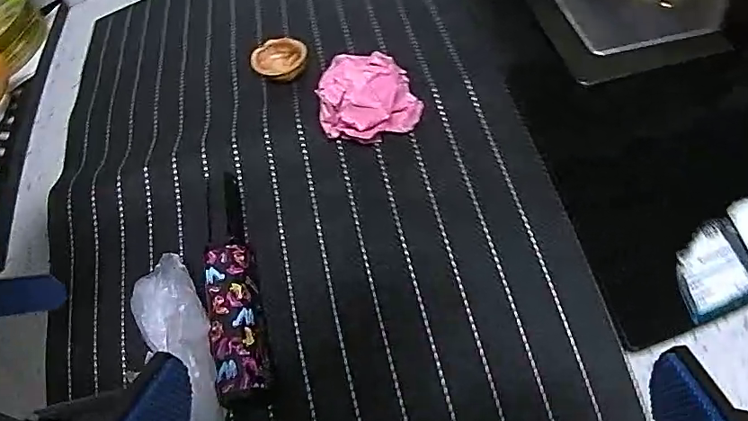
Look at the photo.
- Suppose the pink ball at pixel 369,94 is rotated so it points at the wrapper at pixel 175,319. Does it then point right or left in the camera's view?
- Left.
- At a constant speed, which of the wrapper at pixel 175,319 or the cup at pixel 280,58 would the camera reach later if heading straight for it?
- The cup.
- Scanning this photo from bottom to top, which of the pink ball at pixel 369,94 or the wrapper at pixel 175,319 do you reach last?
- The pink ball.
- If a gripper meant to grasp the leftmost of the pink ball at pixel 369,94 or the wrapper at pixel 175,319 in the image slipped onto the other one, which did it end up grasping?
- The pink ball.
